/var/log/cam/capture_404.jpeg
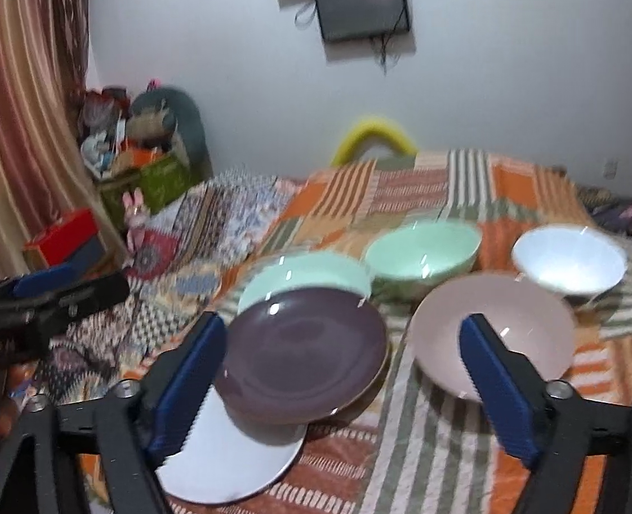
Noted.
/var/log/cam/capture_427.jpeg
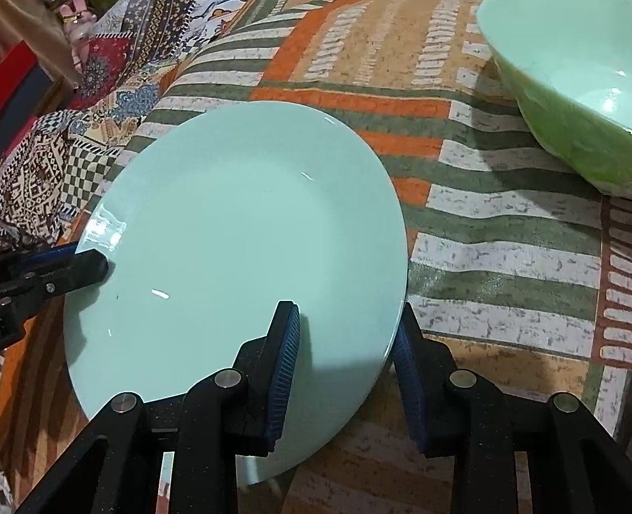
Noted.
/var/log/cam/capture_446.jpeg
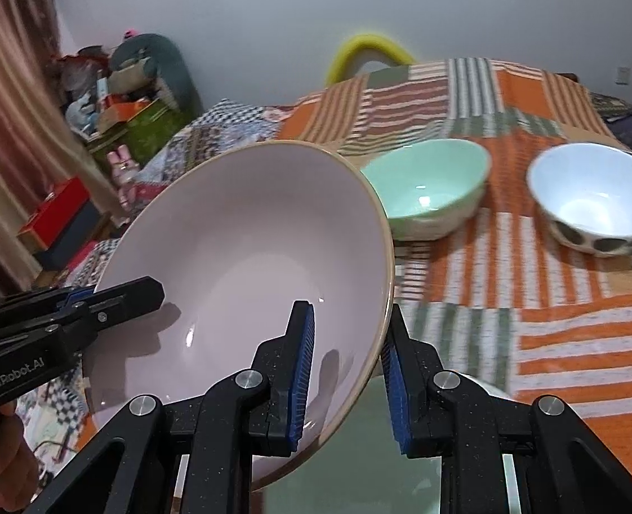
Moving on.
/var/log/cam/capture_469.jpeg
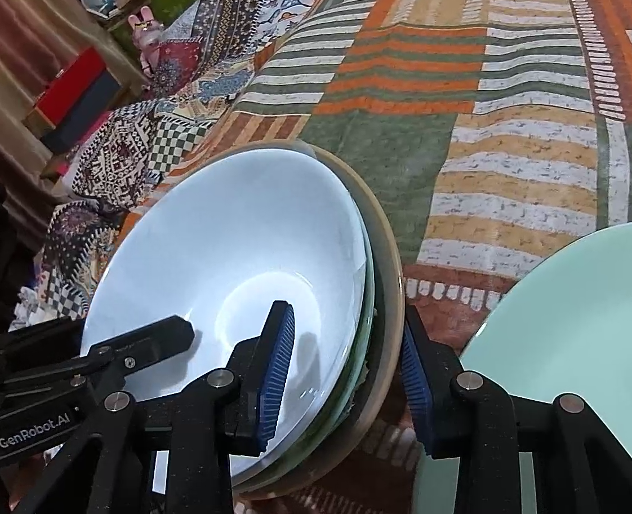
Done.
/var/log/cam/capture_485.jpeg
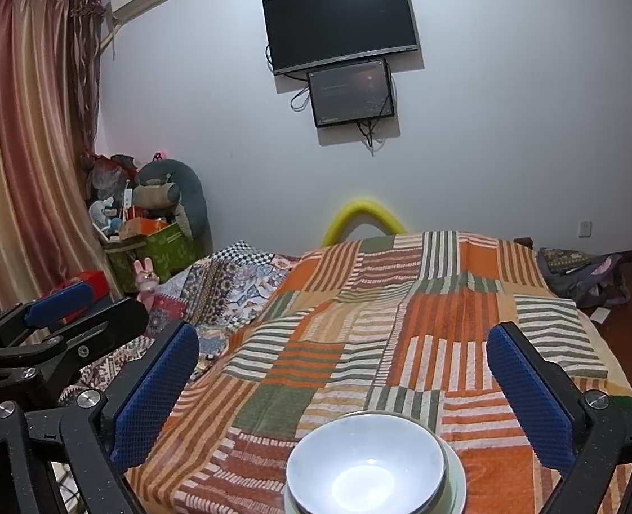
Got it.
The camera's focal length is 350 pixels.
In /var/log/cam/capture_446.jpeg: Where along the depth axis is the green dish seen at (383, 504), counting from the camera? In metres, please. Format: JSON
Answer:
{"result_m": 0.20}
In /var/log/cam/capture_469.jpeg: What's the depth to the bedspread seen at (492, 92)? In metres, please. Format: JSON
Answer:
{"result_m": 0.18}
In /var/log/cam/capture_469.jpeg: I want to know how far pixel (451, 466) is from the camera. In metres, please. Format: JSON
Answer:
{"result_m": 0.10}
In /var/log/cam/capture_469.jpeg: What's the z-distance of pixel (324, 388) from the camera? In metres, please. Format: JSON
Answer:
{"result_m": 0.09}
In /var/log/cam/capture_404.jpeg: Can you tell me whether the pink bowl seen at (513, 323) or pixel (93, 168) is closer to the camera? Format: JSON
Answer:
{"result": "pink bowl seen at (513, 323)"}
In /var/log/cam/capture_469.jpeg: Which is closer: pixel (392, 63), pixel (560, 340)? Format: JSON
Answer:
{"result": "pixel (560, 340)"}
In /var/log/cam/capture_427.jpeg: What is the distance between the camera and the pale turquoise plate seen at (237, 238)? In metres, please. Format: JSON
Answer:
{"result_m": 0.16}
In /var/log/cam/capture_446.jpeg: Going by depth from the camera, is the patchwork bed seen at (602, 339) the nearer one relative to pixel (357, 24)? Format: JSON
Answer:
{"result": true}
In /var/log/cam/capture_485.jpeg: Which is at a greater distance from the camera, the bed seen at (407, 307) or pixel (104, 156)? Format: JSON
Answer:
{"result": "pixel (104, 156)"}
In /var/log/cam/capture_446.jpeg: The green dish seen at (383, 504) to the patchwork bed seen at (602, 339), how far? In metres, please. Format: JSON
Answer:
{"result_m": 0.20}
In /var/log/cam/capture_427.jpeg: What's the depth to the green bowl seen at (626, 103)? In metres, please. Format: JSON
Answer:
{"result_m": 0.11}
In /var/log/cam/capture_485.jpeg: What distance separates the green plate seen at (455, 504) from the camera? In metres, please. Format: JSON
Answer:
{"result_m": 0.26}
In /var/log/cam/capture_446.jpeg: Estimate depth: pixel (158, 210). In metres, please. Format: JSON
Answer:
{"result_m": 0.18}
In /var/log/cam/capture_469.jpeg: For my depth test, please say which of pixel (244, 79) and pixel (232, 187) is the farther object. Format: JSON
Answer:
{"result": "pixel (244, 79)"}
